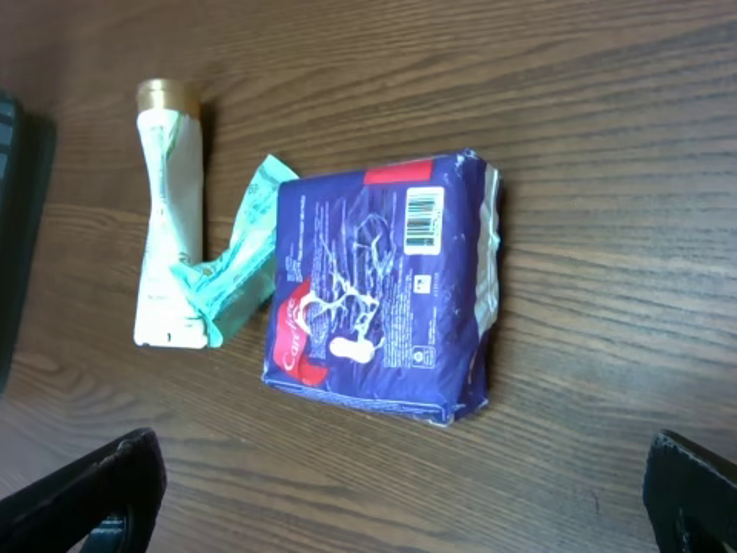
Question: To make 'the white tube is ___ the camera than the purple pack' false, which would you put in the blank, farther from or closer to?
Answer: closer to

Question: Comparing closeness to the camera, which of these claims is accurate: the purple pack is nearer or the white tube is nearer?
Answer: the purple pack is nearer

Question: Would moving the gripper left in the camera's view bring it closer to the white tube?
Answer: yes

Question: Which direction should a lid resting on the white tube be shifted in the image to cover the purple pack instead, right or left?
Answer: right

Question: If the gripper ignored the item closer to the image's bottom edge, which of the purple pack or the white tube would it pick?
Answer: the white tube

